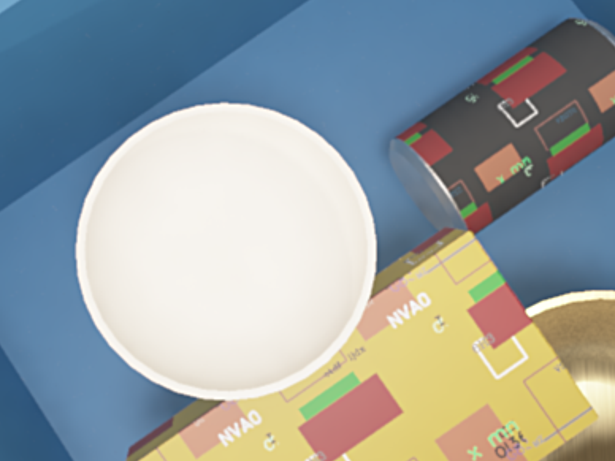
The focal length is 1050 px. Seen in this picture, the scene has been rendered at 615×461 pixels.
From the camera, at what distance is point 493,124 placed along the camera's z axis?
536mm

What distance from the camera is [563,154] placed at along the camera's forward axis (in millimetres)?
546

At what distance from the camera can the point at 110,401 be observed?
578 millimetres

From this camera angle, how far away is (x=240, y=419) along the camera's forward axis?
420 millimetres

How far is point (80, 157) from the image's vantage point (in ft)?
1.958

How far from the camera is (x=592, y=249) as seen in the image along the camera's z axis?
59.4 cm

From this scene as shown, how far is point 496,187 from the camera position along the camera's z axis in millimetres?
538

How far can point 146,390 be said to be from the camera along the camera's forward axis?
0.579 metres
